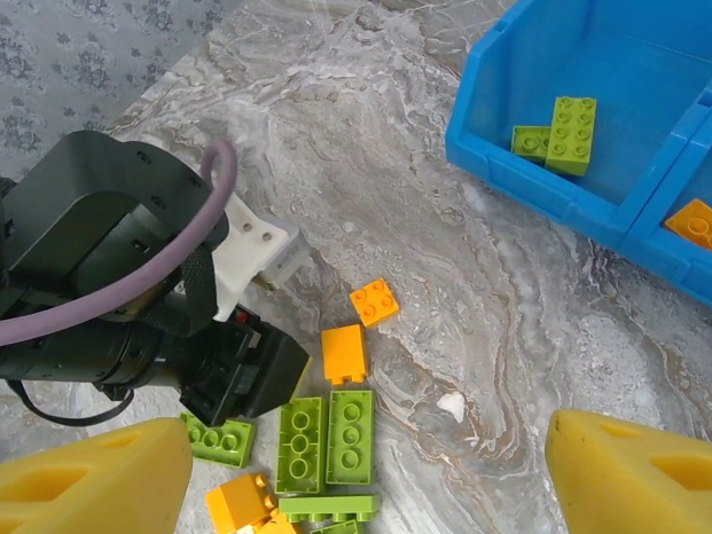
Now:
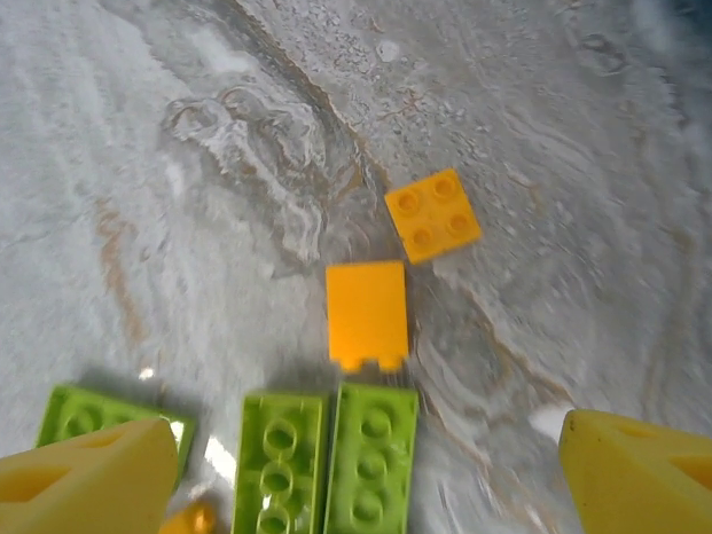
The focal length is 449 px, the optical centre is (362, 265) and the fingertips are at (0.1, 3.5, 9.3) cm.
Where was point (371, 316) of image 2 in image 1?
[345, 353]
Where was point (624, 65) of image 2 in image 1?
[463, 219]
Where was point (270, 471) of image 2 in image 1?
[295, 440]
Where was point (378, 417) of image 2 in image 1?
[353, 408]
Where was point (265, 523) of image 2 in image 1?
[294, 469]
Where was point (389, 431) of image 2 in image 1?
[358, 415]
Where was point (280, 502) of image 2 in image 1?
[301, 457]
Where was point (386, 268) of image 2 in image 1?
[351, 328]
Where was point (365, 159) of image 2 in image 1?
[340, 280]
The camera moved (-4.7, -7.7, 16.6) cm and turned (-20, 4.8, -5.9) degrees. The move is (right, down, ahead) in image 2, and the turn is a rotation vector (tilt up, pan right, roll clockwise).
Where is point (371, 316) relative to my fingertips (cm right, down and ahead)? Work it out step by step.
Same point in image 1: (345, 353)
Lens distortion: small
With the camera's turn undone = (345, 353) rotated by (20, -4.8, 5.9) degrees = (306, 191)
Parallax in y = 191 - 316 = -125 px
Pixels from centre = 191 - 265 = -74 px
Depth = (focal length * move down - pixels from centre * move ahead) / parallax = (449 * (-7.7) - (-74) * 16.6) / (-125) = (-3457.3 - (-1228.4)) / (-125) = -2228.9 / (-125) = 17.8 cm
Right of the camera = (x - centre x) * depth / focal length = (371 - 362) * 17.8 / 449 = 0.4 cm
Down from the camera = (y - centre y) * depth / focal length = (316 - 265) * 17.8 / 449 = 2.0 cm
Offset = (right, down, depth) - fingertips = (0.4, 2.0, 17.8) - (0.1, 3.5, 9.3) = (0.3, -1.5, 8.5) cm
Between the fingers? no
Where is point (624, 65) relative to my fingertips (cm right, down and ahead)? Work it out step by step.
Same point in image 1: (463, 219)
Lens distortion: small
With the camera's turn undone = (463, 219) rotated by (20, -4.8, 5.9) degrees = (445, 60)
Parallax in x = 445 - 624 = -179 px
Pixels from centre = 445 - 362 = 83 px
Depth = (focal length * move right - pixels from centre * move ahead) / parallax = (449 * (-4.7) - 83 * 16.6) / (-179) = (-2110.3 - 1377.8) / (-179) = -3488.1 / (-179) = 19.5 cm
Right of the camera: about 11.5 cm
Down from the camera: about -8.8 cm
Offset = (right, down, depth) - fingertips = (11.5, -8.8, 19.5) - (0.1, 3.5, 9.3) = (11.4, -12.3, 10.2) cm
Between the fingers? no
